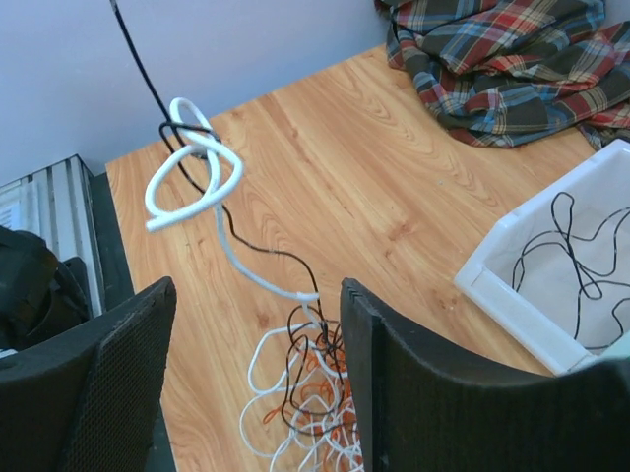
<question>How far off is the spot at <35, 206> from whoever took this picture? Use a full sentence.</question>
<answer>The spot at <35, 206> sits 55.1cm from the camera.</answer>
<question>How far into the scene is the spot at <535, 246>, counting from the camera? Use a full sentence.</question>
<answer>In this image, the depth of the spot at <535, 246> is roughly 40.5cm.</answer>
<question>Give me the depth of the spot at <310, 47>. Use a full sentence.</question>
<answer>Along the camera's viewing axis, the spot at <310, 47> is 66.6cm out.</answer>
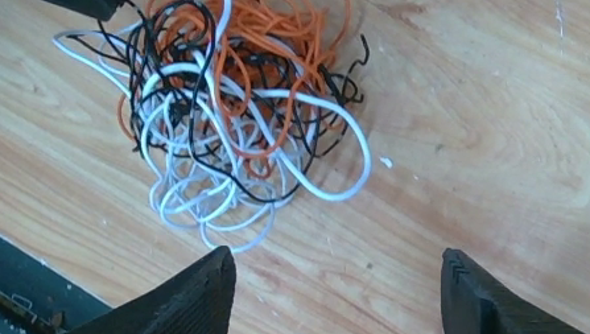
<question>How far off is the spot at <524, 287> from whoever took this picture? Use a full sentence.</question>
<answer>The spot at <524, 287> sits 25.2cm from the camera.</answer>
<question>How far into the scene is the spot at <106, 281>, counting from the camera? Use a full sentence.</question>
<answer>In this image, the depth of the spot at <106, 281> is roughly 30.8cm.</answer>
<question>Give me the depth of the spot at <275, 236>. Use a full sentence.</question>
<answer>Along the camera's viewing axis, the spot at <275, 236> is 28.4cm out.</answer>
